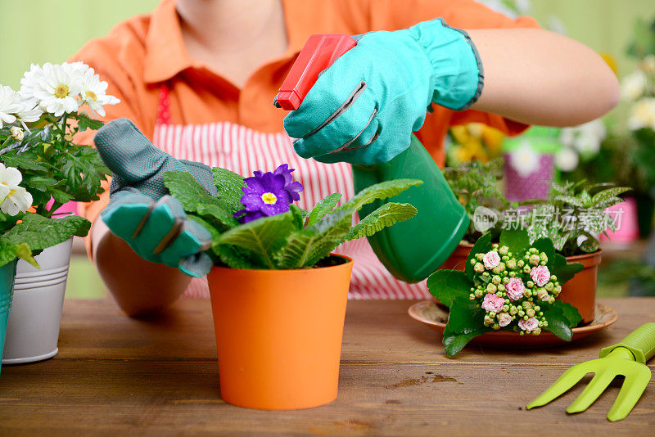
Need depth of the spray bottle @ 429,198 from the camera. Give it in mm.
819 millimetres
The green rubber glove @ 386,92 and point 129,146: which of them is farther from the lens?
the green rubber glove @ 386,92
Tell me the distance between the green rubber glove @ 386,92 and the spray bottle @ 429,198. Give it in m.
0.109 metres
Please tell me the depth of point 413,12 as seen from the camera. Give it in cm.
119.5 centimetres
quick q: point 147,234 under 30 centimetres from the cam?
nope
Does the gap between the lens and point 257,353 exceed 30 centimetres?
yep
